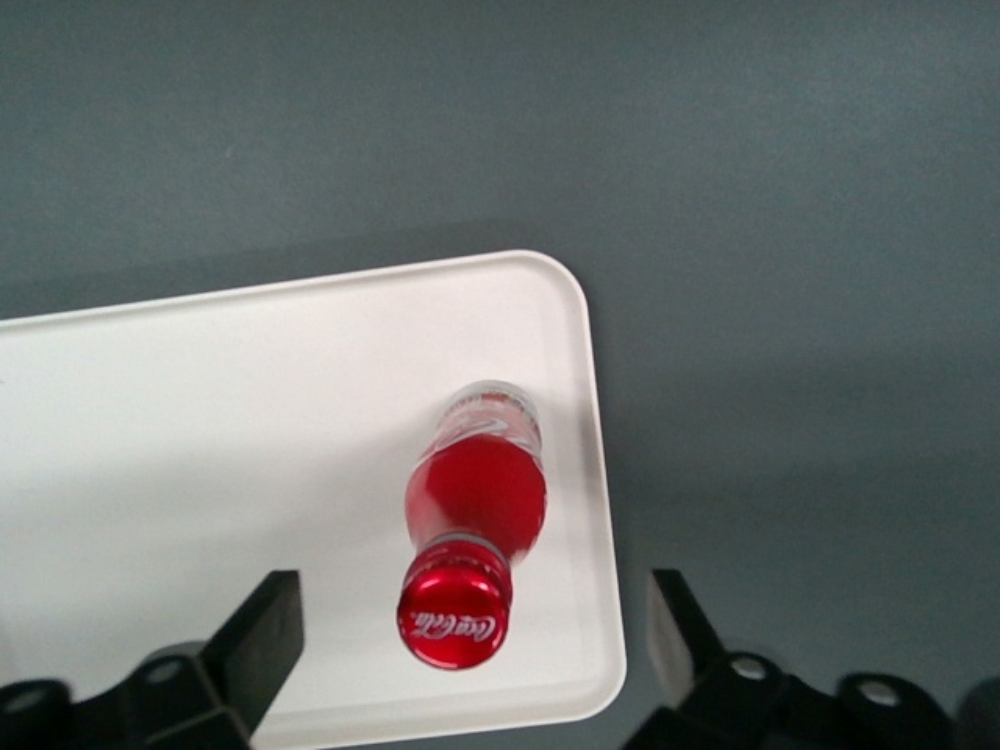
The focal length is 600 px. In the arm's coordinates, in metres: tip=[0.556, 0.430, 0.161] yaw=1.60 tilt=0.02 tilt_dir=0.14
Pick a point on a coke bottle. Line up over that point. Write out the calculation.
Coke bottle: at (472, 524)
Where the gripper would land: (470, 575)
Error right in the picture ≈ -0.001 m
Error up in the picture ≈ 0.002 m
Picture right, in the arm's axes = (cos(yaw), sin(yaw)) = (cos(1.60), sin(1.60)) = (-0.029, 1.000)
Picture up, in the arm's axes = (-sin(yaw), cos(yaw)) = (-1.000, -0.029)
Move = error right × picture right + error up × picture up = -0.001 × (-0.029, 1.000) + 0.002 × (-1.000, -0.029) = (-0.002, -0.001) m
New position = tip + move = (0.556, 0.430) + (-0.002, -0.001) = (0.554, 0.429) m
Length of the move = √((-0.002)² + (-0.001)²) = 0.002 m
Already lined up (within 0.02 m)? 0.002 < 0.02, so yes
